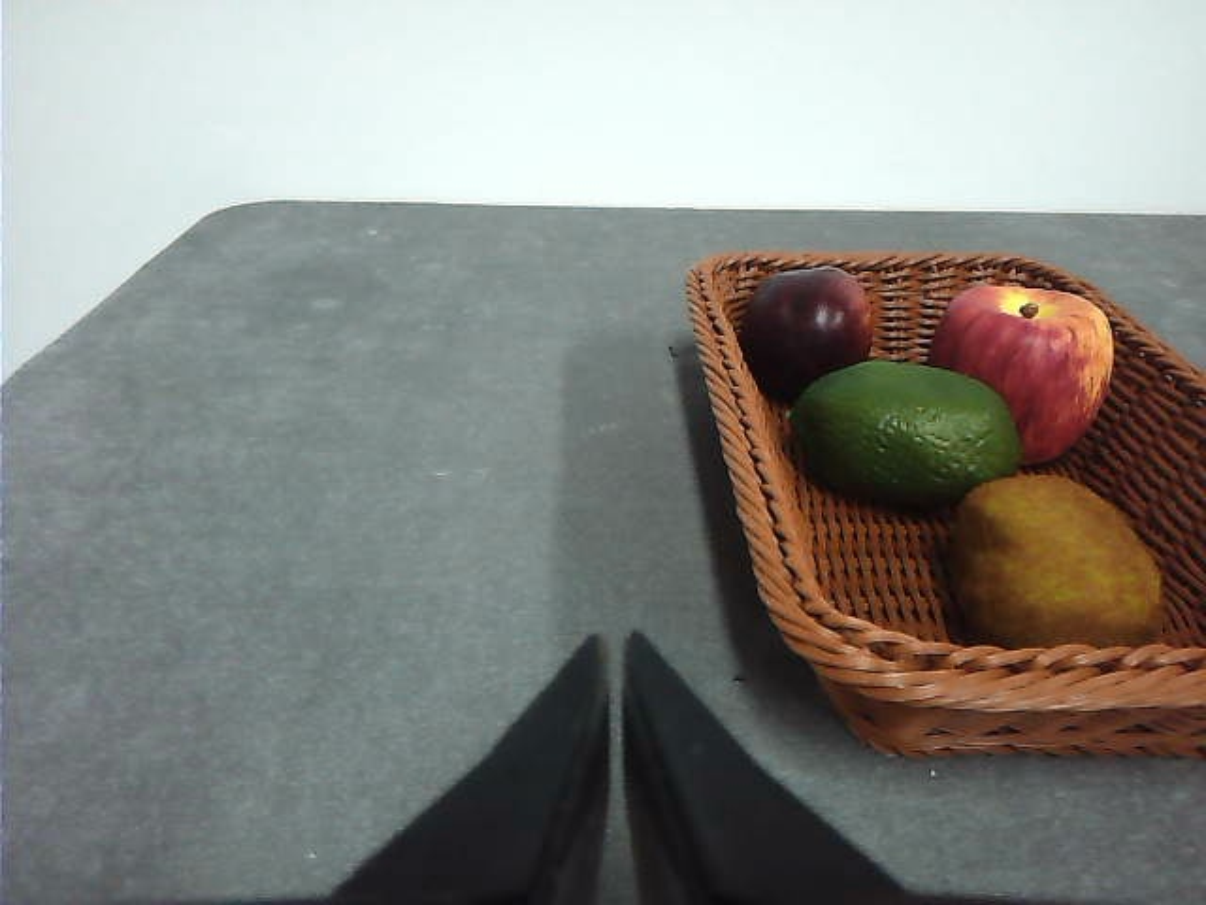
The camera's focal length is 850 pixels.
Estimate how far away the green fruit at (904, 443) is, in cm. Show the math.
Physical size ≈ 5.6 cm
Opposite edges: (898, 505), (914, 364)
Size in the image = sqrt((914 - 898)^2 + (505 - 364)^2) = 142 px
Distance = focal length * physical size / size in the image = 850 * 5.6 / 142 = 33.5 cm
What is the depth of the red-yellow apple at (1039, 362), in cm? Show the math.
Physical size ≈ 7.1 cm
Opposite edges: (969, 289), (1092, 417)
Size in the image = sqrt((1092 - 969)^2 + (417 - 289)^2) = 178 px
Distance = focal length * physical size / size in the image = 850 * 7.1 / 178 = 33.9 cm
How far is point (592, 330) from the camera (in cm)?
49.9
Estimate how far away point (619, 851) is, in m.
0.228
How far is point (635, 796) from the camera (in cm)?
10.8
